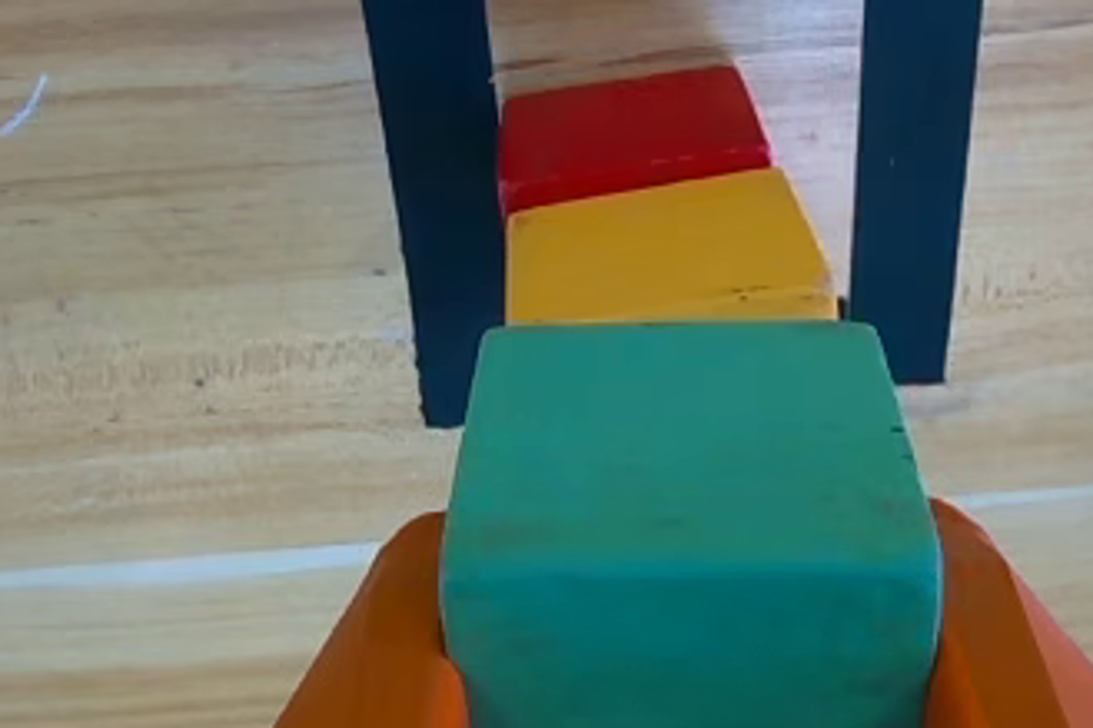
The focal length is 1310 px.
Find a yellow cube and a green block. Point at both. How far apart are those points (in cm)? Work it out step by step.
Yellow cube: pixel (712, 247), depth ~ 16.9 cm
Green block: pixel (689, 546), depth ~ 10.9 cm
Difference across the image ~ 3.6 cm
Depth difference = 16.9 - 10.9 = 6.0 cm
Straight-line distance = sqrt(difference across the image**2 + depth difference**2) = sqrt(3.6**2 + 6.0**2) = 7.0 cm
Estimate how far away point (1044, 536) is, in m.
0.28
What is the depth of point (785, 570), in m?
0.11
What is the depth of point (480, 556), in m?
0.11
